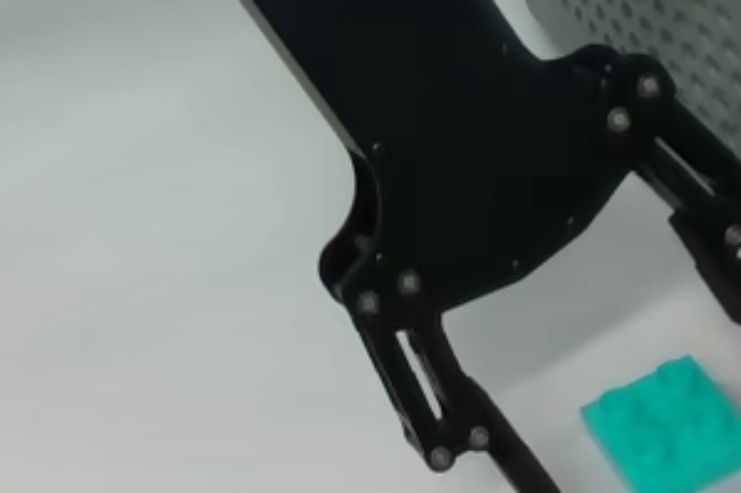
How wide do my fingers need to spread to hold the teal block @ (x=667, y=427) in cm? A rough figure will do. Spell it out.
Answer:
Three centimetres
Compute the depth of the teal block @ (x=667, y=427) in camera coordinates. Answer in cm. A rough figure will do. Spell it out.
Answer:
Thirty-six centimetres
